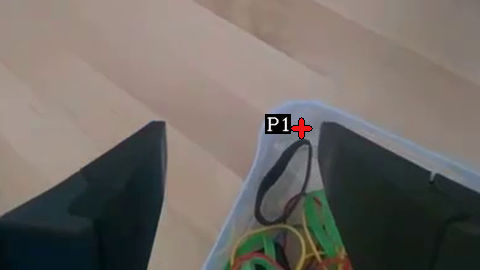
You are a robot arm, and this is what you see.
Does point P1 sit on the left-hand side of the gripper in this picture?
no
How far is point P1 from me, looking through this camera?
27.4 centimetres
